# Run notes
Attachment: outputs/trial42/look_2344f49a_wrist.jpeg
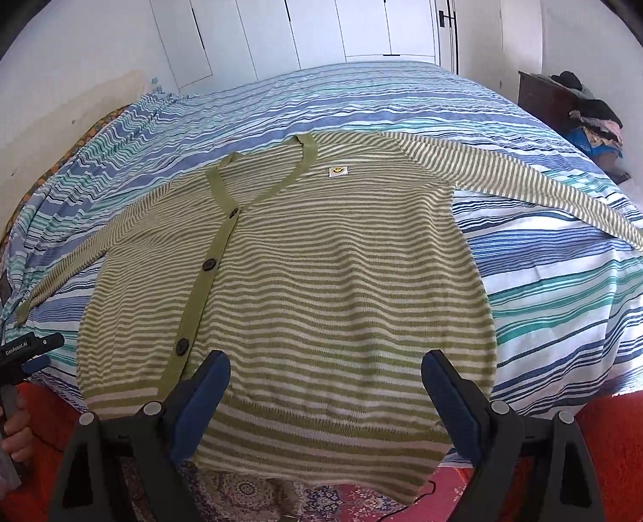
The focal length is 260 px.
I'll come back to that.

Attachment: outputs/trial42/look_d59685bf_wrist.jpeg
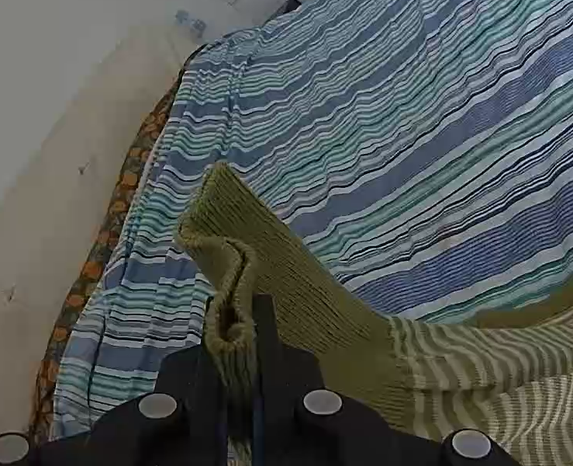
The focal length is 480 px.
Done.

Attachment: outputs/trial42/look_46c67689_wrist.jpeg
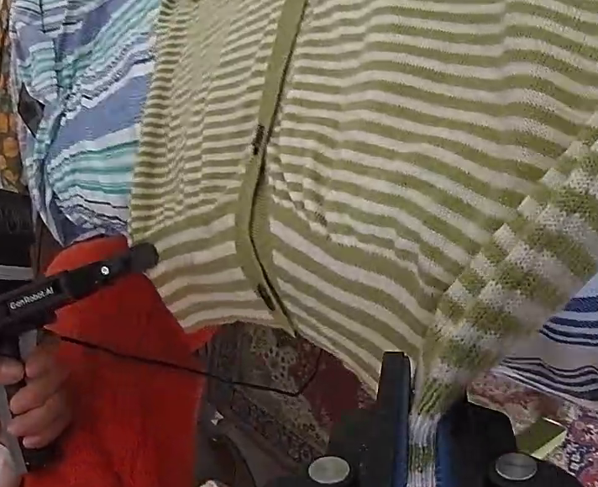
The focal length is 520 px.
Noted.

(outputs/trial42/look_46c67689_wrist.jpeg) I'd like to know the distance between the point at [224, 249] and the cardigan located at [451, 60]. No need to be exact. 16 cm
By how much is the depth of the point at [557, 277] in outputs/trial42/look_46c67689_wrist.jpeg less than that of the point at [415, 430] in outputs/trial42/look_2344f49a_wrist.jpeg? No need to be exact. 4 cm
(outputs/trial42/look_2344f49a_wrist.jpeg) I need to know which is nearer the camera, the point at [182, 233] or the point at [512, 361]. the point at [512, 361]
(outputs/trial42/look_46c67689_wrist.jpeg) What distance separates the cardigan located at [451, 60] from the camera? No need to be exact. 14 cm
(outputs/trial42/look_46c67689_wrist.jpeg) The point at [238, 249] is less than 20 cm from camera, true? no
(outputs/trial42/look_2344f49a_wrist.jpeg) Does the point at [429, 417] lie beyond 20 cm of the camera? no
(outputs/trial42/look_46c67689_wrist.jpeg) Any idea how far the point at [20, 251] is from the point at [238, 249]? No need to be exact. 22 cm
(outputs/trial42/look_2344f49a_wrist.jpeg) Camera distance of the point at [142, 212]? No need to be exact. 41 cm
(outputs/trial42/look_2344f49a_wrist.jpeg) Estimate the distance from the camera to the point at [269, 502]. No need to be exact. 41 cm
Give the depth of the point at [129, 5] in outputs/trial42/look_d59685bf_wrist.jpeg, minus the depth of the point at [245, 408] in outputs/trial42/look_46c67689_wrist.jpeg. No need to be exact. 65 cm
